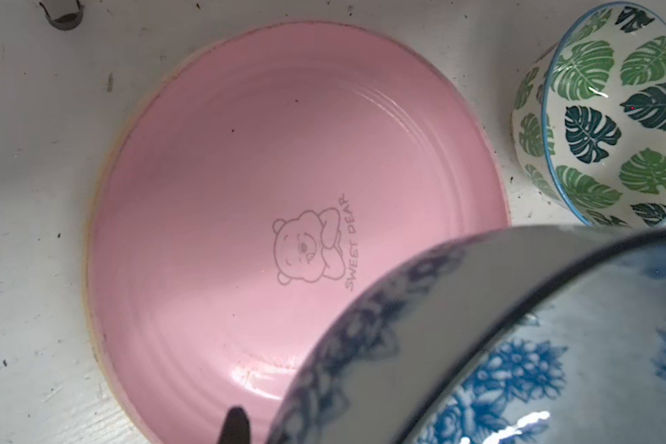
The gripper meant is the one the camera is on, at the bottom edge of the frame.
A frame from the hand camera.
Sideways move to line up with the green-leaf-print bowl at pixel (607, 108), please. Round it.
=> Right: 23 centimetres
whats the distance gripper tips -> the pink plate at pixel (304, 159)
Round it.
=> 15 centimetres
Is the blue-patterned ceramic bowl at pixel (529, 420) further left than the gripper is?
=> Nope
Going 50 centimetres along the direction the fingers point: short of the green-leaf-print bowl at pixel (607, 108) still?
=> Nope
